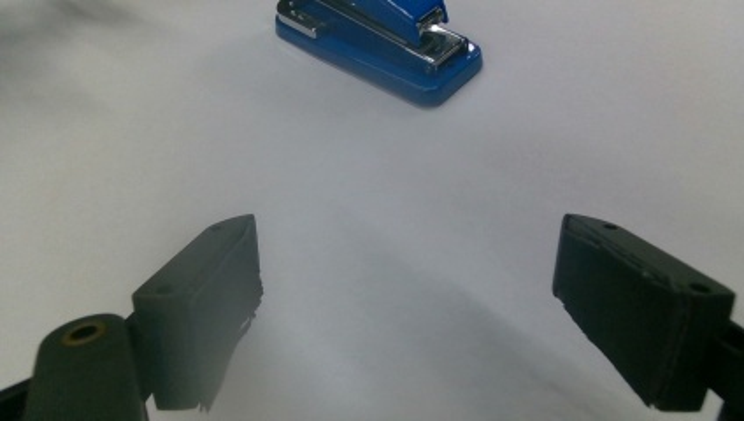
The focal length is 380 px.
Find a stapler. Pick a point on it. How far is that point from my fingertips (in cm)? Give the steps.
Where the fingertips would meet: at (401, 232), depth ≈ 11.2 cm
Stapler: at (383, 39), depth ≈ 19.8 cm
Ahead = object depth − fingertip depth = 19.8 − 11.2 = 8.6 cm
Right of the fingertips ≈ -0.3 cm
Down from the fingertips ≈ -9.5 cm
Straight-line distance = √(ahead² + right² + down²) = √(8.6² + (-0.3)² + (-9.5)²) = 12.8 cm
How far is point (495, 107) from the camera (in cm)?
18.9
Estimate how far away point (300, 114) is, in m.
0.203
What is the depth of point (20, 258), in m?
0.172
